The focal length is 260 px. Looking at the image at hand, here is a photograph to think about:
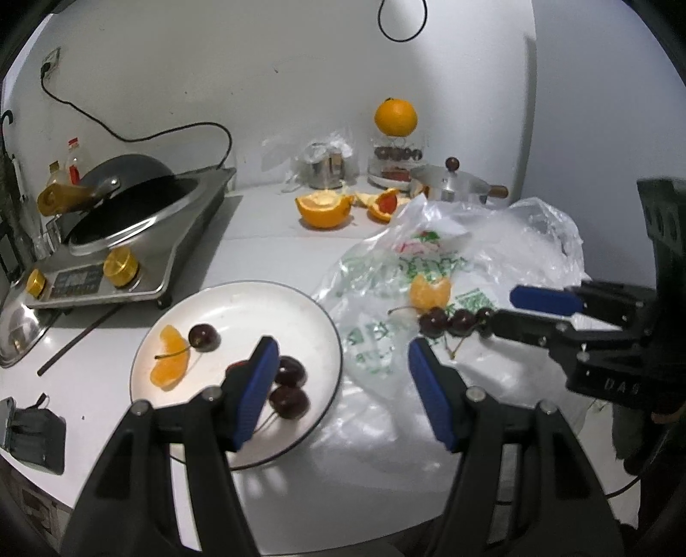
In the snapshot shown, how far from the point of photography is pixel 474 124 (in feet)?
2.116

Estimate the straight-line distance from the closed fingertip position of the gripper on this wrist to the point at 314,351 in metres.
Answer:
0.093

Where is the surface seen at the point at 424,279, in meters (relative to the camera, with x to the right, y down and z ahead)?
(0.081, 0.003, 0.247)

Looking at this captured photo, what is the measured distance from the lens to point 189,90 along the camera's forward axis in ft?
1.420

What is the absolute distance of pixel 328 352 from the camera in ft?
0.668

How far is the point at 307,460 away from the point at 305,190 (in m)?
0.544

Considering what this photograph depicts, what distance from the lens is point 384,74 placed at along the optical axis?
52.2cm

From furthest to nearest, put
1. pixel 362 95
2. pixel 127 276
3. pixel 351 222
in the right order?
pixel 362 95 → pixel 351 222 → pixel 127 276

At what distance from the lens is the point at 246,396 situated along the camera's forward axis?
0.256ft

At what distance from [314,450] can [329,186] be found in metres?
0.538

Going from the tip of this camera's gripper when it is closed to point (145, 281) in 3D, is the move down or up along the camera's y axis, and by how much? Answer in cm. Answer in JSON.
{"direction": "up", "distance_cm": 3.0}

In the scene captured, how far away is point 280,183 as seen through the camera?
0.640 meters

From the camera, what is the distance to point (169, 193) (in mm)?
353

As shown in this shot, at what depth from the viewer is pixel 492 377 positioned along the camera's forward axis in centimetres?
19.8

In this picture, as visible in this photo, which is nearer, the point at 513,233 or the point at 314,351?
the point at 314,351

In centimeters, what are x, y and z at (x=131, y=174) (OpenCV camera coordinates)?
(-37.1, -18.2, 32.8)

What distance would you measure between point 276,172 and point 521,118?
0.865 metres

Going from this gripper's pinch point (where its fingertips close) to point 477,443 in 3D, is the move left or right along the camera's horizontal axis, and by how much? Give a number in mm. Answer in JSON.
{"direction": "right", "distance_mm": 37}

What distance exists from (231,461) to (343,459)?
0.076 meters

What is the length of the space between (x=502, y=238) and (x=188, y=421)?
343 mm

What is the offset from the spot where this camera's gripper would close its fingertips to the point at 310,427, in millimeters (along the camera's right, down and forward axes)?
(-18, 57, 11)

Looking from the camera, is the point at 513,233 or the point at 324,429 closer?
the point at 324,429

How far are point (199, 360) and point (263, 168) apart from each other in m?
0.541

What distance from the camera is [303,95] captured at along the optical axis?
0.522 m

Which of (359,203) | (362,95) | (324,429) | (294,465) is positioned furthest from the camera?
(362,95)

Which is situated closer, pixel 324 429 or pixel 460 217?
pixel 324 429

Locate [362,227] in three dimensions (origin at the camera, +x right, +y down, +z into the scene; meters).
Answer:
(0.035, -0.081, 0.424)
